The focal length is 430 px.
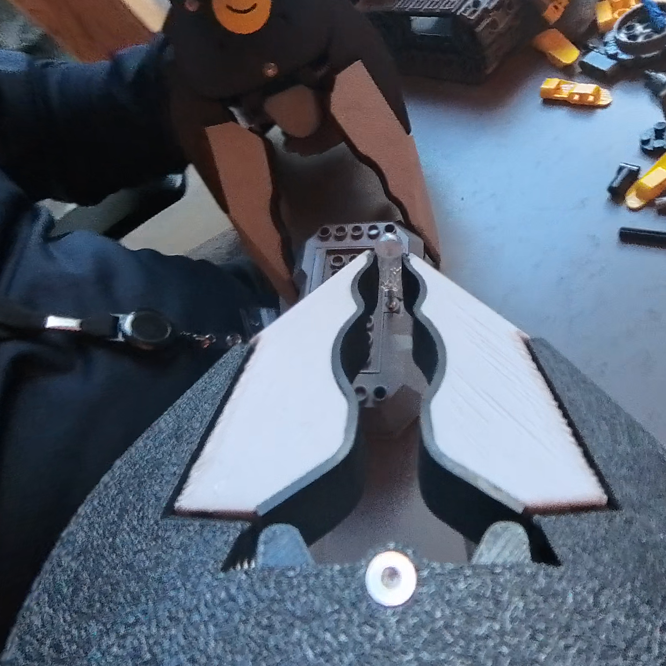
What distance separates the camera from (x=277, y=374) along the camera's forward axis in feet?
0.296

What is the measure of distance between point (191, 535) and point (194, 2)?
22.0cm

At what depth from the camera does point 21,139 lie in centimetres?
36.0

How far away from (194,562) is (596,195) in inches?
8.39

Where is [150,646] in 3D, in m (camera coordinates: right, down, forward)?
(-0.018, 0.033, 0.052)

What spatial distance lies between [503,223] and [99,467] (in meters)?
0.252

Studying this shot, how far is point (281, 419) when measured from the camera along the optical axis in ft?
0.264

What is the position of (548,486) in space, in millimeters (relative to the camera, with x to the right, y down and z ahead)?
(34, 23, 64)

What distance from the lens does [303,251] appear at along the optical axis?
213 mm

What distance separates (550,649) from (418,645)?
1.4 centimetres

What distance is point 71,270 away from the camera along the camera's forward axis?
12.02 inches

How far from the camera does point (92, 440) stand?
0.862ft

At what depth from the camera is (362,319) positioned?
104 millimetres

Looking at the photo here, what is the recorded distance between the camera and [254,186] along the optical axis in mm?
213

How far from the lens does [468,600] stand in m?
0.050

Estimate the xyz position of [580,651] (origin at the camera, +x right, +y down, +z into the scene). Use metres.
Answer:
(0.027, 0.033, 0.045)
